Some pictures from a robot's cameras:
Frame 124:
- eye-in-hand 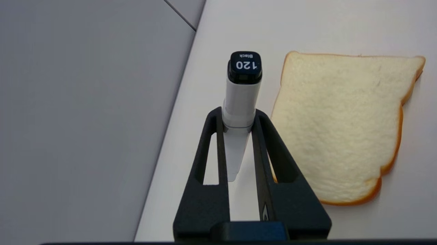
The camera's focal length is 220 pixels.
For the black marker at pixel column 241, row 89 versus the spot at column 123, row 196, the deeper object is the spot at column 123, row 196.
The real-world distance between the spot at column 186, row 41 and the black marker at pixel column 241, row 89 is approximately 282 millimetres.
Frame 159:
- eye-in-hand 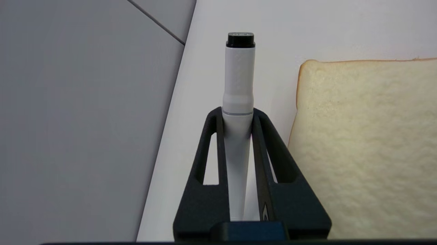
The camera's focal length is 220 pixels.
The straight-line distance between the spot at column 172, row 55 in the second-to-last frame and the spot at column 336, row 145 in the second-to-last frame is 253 millimetres.
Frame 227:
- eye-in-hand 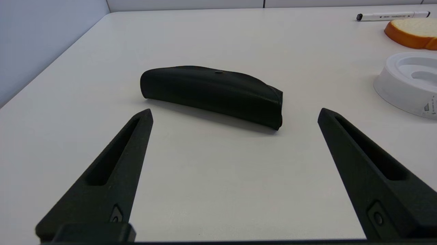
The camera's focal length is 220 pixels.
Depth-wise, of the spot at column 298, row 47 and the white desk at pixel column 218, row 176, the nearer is the white desk at pixel column 218, row 176.
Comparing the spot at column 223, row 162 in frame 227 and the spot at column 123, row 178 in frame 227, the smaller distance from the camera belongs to the spot at column 123, row 178 in frame 227.
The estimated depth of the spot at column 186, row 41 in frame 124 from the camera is 346 millimetres.
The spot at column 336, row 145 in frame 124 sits 191 millimetres from the camera.
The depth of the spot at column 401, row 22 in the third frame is 434 millimetres.
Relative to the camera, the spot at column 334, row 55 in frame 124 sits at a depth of 207 millimetres.
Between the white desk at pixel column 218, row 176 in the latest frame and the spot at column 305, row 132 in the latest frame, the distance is 113 millimetres.
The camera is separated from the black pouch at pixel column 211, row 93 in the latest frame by 255 millimetres.
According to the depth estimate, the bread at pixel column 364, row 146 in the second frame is 134 millimetres from the camera.
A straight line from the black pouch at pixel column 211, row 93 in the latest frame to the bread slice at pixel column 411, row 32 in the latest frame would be 404 millimetres long.
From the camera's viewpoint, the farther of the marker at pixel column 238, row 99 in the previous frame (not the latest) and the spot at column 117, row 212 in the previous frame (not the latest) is the spot at column 117, row 212 in the previous frame (not the latest).
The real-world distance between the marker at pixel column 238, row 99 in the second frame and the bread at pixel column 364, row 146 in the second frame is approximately 88 millimetres.
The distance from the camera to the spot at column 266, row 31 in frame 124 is 283 millimetres.
